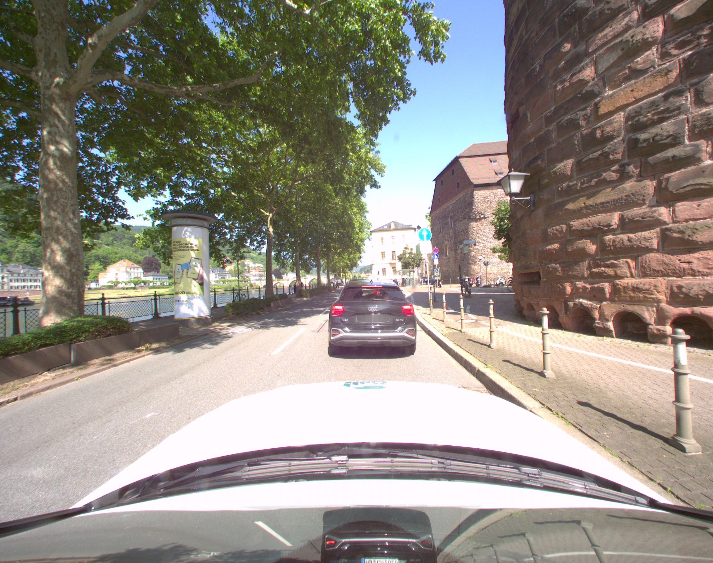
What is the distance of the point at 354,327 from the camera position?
503 cm

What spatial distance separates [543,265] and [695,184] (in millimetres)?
2631

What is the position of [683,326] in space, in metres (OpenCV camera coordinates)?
(5.54, 0.79, 4.58)

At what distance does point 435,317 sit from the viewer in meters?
8.88

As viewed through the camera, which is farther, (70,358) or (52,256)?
(52,256)

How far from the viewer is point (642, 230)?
4629mm

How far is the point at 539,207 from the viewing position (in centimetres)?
640

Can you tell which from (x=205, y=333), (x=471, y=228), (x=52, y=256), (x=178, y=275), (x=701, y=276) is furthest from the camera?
(x=471, y=228)

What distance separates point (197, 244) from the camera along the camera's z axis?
10138 millimetres

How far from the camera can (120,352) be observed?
6368 mm

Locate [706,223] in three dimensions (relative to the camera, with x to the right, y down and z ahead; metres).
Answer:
(5.23, -0.84, 4.05)

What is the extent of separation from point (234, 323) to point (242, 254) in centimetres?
1360

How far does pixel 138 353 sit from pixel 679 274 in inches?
429

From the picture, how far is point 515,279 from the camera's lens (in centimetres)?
782

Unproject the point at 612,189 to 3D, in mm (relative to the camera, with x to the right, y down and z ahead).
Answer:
(4641, -1643, 4931)

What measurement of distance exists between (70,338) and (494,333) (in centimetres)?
881

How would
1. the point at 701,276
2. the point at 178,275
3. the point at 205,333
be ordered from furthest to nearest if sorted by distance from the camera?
the point at 178,275
the point at 205,333
the point at 701,276

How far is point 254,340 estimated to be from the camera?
288 inches

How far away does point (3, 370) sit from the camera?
4297 mm

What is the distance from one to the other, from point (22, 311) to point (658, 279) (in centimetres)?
1519

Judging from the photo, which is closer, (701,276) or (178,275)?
(701,276)

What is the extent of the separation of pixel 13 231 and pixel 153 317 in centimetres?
611

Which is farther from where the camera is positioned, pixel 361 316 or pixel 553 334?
pixel 553 334
